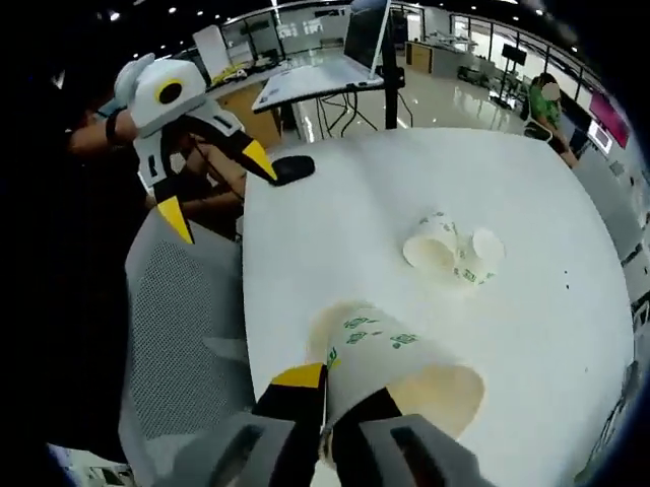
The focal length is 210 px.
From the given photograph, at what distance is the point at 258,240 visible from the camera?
0.348 m

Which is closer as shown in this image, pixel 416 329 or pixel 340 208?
pixel 416 329

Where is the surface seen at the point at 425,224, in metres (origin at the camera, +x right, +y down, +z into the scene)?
(0.128, -0.046, 0.255)

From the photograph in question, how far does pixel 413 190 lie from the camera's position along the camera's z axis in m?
0.356

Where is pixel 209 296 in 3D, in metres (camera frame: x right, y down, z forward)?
(-0.181, 0.056, 0.292)

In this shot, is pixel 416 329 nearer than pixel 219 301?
Yes

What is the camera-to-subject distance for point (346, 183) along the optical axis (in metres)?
0.383

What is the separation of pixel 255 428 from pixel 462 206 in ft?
1.374

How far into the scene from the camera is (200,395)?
0.706ft

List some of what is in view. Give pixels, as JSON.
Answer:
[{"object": "laptop", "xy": [325, 66]}, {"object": "grey mesh chair", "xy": [183, 325]}]

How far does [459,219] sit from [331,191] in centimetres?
23.7

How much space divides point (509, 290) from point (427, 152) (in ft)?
1.120

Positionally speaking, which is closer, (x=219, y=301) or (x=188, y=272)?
(x=188, y=272)

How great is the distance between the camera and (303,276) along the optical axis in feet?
1.011

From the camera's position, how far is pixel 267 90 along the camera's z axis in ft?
1.229

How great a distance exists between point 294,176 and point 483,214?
0.377 meters

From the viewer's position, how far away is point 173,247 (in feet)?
0.813

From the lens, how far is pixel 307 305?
0.941 feet
